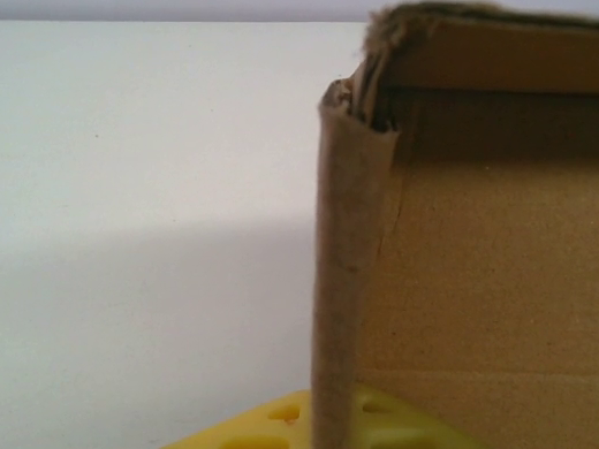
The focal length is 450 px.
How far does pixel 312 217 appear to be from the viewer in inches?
10.19

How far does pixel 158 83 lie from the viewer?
35.0 centimetres

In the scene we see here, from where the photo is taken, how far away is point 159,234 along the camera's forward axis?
0.798 ft

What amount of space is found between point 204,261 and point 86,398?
81 millimetres

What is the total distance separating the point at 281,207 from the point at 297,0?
27.6 cm

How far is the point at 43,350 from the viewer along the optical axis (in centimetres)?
19.3

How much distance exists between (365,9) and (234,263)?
1.125ft

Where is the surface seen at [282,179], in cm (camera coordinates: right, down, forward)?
(-1.0, -2.8, 28.1)

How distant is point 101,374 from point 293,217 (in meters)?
0.125

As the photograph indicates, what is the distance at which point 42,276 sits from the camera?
0.220 m

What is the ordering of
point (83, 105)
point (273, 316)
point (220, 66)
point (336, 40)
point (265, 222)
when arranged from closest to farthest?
point (273, 316)
point (265, 222)
point (83, 105)
point (220, 66)
point (336, 40)

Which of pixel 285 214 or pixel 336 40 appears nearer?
pixel 285 214

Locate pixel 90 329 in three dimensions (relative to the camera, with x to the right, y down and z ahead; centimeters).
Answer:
(-9.2, 4.7, 20.1)

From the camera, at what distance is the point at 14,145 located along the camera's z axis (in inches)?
11.33

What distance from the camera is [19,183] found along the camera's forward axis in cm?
26.4

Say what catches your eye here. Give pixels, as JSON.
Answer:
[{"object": "paper box", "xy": [512, 290]}]

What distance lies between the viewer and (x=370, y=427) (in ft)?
0.233

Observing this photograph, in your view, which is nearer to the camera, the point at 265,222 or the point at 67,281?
the point at 67,281
